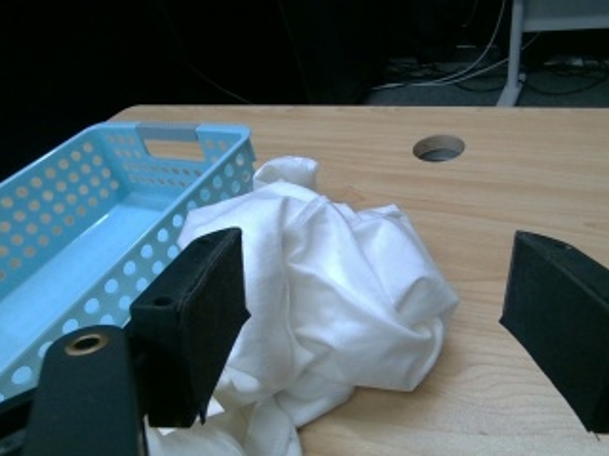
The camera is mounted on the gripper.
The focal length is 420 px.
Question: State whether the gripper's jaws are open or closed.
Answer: The gripper is open.

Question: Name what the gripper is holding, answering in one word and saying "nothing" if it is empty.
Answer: Nothing

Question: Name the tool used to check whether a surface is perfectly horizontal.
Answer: A spirit level

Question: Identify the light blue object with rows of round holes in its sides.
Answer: It is a plastic basket.

Question: How far does pixel x=387, y=149 sit from the cloth at pixel x=335, y=285? Measure in centimeters. Use a full sentence.
Answer: distance from the cloth at pixel x=335, y=285 to pixel x=387, y=149 is roughly 24.9 centimeters

Question: Checking: how far is pixel x=488, y=54 from my camera right now? Measure in centimeters. Use a full sentence.
Answer: The z-distance from the camera to pixel x=488, y=54 is 173.8 centimeters.

Question: What's the distance from my viewpoint to the cloth at pixel x=335, y=285? Measure in centimeters. Use a full sentence.
Answer: In camera coordinates, the cloth at pixel x=335, y=285 has a depth of 20.7 centimeters.

